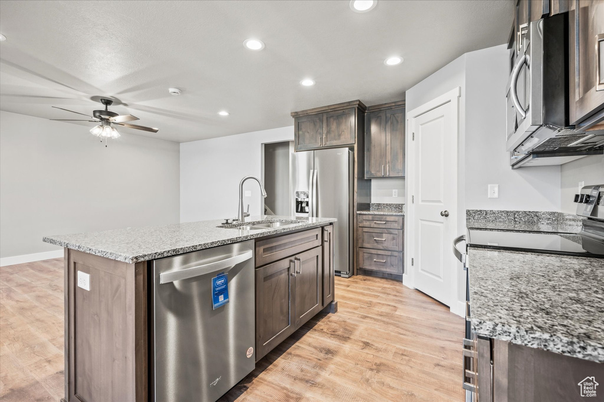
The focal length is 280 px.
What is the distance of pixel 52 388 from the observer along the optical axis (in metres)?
1.63

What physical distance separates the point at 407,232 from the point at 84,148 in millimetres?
5963

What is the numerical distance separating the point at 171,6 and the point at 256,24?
1.98ft

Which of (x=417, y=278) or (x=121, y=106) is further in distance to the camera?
(x=121, y=106)

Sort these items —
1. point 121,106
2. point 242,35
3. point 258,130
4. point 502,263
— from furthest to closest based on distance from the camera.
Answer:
point 258,130
point 121,106
point 242,35
point 502,263

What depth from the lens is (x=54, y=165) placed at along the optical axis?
193 inches

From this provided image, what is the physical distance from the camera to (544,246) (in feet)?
3.91

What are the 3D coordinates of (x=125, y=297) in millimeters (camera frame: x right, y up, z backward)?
(-718, -395, -1126)

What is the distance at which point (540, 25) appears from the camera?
39.7 inches

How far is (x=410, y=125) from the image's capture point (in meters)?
3.36

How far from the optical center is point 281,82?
10.8ft

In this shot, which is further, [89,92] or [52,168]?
[52,168]

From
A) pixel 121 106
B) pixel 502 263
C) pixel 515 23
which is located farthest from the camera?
pixel 121 106

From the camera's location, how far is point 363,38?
2.36 m

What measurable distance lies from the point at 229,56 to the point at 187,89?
114 centimetres

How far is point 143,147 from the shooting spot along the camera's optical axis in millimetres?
6246

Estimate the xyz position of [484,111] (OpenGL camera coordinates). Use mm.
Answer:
(1650, 813, -2496)

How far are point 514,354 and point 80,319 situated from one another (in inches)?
68.4

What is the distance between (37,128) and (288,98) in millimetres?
4387

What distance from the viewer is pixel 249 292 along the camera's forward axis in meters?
1.60

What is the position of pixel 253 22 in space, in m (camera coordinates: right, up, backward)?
(-0.37, 1.39, -2.15)

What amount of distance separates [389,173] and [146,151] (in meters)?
5.40

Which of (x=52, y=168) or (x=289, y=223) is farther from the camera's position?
(x=52, y=168)
